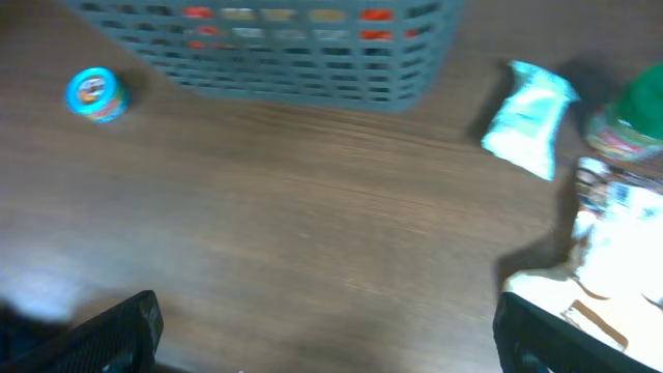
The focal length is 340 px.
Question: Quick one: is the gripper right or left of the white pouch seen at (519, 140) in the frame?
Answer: left

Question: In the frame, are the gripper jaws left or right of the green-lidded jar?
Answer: left

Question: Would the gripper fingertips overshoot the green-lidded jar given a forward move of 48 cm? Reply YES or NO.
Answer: YES

